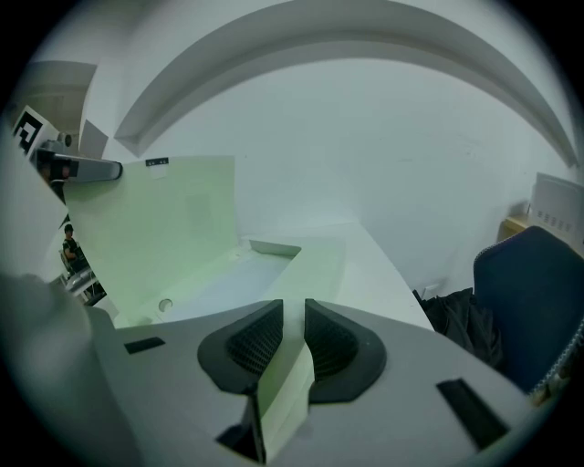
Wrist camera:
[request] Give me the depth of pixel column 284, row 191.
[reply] 43.8 centimetres
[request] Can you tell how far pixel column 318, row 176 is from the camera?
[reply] 40.2 centimetres
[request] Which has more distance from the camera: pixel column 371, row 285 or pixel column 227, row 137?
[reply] pixel column 227, row 137
